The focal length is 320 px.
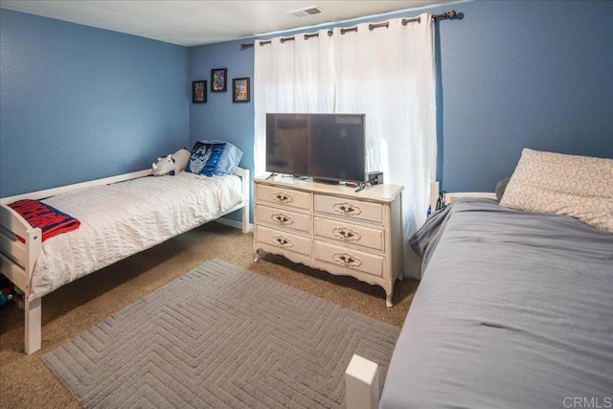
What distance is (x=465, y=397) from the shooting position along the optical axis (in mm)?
674

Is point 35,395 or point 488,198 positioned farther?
point 488,198

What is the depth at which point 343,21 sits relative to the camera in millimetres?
2818

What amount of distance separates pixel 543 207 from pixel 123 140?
376 cm

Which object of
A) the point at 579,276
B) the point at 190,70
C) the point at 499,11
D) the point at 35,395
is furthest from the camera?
the point at 190,70

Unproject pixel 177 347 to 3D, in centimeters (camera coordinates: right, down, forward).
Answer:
(-77, 86, 190)

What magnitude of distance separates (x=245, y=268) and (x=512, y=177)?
221 centimetres

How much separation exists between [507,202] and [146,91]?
12.0 feet

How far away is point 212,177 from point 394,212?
6.56 ft

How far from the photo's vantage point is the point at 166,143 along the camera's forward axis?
388 centimetres

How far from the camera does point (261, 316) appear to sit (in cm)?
220

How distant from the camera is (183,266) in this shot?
9.66 ft

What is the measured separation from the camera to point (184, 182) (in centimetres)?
324

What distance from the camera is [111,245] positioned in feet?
7.52

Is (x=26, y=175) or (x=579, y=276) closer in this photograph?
(x=579, y=276)

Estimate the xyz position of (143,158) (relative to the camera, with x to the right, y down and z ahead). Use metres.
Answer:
(-1.88, -0.53, 3.65)

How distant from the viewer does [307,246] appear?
2678mm

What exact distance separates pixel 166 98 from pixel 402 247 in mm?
3191

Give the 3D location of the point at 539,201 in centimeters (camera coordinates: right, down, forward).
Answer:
(133, -2, 181)

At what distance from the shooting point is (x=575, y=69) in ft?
6.67

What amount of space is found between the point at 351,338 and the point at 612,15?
8.24 ft

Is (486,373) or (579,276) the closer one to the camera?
(486,373)

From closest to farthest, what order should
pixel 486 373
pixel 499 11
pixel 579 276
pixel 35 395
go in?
pixel 486 373
pixel 579 276
pixel 35 395
pixel 499 11
